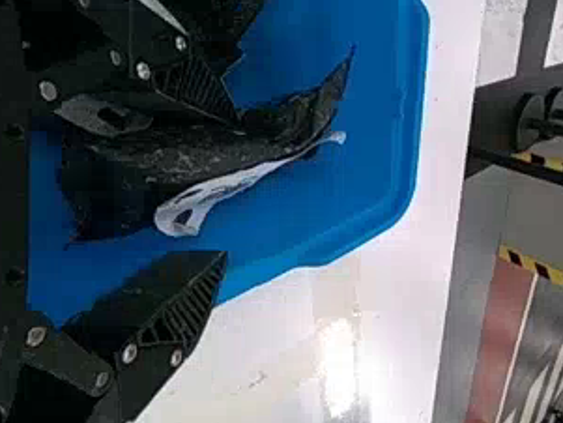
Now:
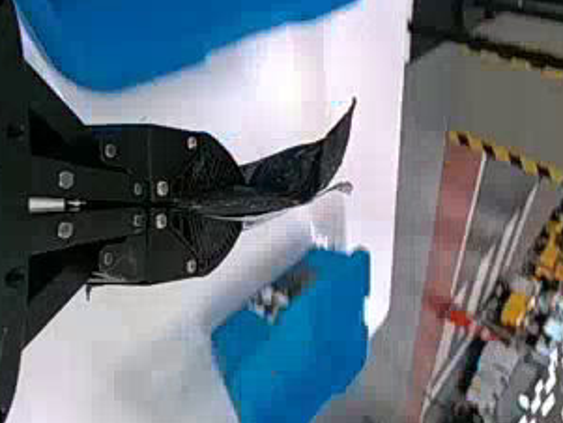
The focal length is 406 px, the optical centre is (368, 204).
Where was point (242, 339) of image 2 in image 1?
out of view
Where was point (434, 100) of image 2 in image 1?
[485, 216]
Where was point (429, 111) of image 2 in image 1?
[478, 228]
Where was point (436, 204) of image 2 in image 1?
[483, 323]
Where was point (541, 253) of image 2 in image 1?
out of view
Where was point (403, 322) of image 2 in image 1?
out of view
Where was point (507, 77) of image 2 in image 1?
out of view
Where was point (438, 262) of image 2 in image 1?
[483, 387]
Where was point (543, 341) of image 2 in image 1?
out of view
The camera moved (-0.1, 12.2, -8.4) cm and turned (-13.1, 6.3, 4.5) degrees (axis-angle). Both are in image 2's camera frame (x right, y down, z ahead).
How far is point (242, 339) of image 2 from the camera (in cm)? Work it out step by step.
In image 1: out of view, so can't triangulate
Depth by eye ≈ 44.1 cm
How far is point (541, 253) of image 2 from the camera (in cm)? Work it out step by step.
In image 1: out of view, so can't triangulate
Depth by eye ≈ 992.3 cm
